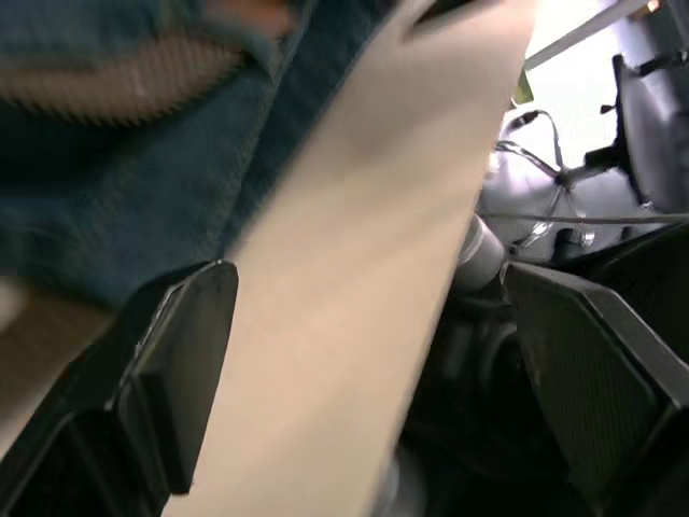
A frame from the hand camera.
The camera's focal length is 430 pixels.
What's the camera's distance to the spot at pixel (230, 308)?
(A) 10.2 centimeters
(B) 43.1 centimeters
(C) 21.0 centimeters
(A)
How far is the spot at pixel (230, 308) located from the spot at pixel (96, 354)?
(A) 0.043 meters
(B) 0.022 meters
(A)
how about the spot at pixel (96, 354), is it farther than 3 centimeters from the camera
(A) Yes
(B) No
(A)
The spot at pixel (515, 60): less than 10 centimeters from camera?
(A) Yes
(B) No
(B)
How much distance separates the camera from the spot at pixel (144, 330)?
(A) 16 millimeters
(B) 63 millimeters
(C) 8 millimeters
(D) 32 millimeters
(B)
